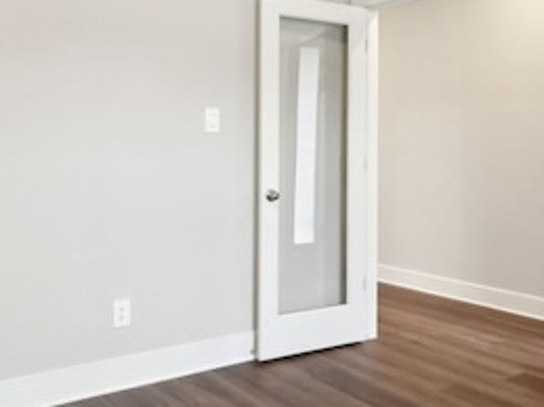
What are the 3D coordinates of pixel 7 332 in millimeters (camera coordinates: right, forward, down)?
(-1192, 3005, 581)

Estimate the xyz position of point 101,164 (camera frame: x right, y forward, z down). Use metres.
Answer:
(-0.83, 3.17, -0.20)

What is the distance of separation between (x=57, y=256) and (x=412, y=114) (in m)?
3.36

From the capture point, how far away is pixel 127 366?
3302mm

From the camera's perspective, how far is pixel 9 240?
117 inches

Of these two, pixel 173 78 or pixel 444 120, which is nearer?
pixel 173 78

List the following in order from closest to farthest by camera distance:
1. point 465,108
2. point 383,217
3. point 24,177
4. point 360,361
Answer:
1. point 24,177
2. point 360,361
3. point 465,108
4. point 383,217

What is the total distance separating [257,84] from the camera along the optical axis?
3.59m

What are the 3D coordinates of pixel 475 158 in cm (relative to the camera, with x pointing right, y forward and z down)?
(163, 475, -36)

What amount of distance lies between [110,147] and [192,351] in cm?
119

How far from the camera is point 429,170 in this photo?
5.18m

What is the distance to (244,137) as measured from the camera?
360 cm

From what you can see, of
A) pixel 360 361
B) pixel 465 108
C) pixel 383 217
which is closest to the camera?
pixel 360 361

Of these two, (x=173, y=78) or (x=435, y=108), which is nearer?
(x=173, y=78)

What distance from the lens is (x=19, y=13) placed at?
2923 mm

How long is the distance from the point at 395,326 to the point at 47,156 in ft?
8.26

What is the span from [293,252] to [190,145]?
933 millimetres

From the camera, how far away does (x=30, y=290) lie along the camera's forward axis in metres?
3.05

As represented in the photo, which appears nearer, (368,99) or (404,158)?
(368,99)

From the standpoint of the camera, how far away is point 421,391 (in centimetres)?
308

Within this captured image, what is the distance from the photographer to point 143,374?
3349 millimetres

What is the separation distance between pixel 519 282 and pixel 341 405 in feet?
6.97

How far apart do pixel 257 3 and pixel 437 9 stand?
2.14m
